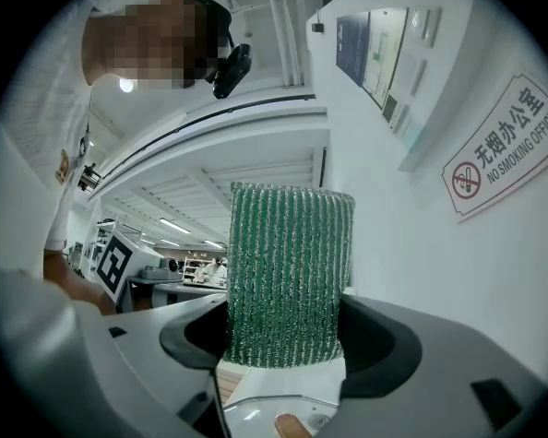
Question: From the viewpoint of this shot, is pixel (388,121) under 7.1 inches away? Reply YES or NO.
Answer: NO

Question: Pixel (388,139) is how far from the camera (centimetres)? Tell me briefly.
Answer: From the viewpoint of this photo, pixel (388,139) is 29.0 centimetres away.

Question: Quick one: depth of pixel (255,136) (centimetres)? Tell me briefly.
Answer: Pixel (255,136) lies at roughly 135.2 centimetres from the camera.

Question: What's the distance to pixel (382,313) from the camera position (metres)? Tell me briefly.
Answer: Pixel (382,313) is at a depth of 0.054 metres.

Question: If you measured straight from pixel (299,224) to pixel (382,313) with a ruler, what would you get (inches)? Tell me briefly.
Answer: The vector from pixel (299,224) to pixel (382,313) has a length of 3.0 inches.

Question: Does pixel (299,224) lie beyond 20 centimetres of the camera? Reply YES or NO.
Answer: NO

